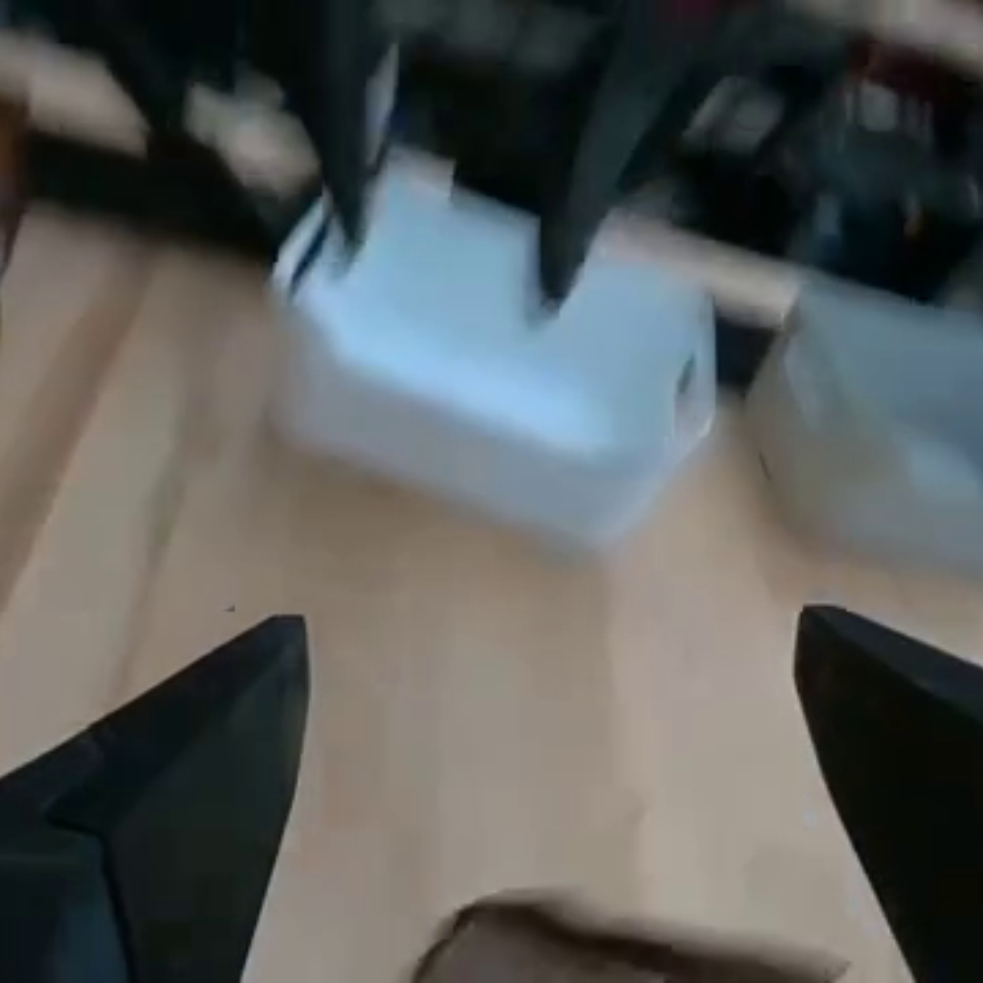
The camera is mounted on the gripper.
Up or down in image to aim the jaws at the small brown packet near <522, 940> - down
tool tip to the small brown packet near <522, 940> along axis - 12.2 cm
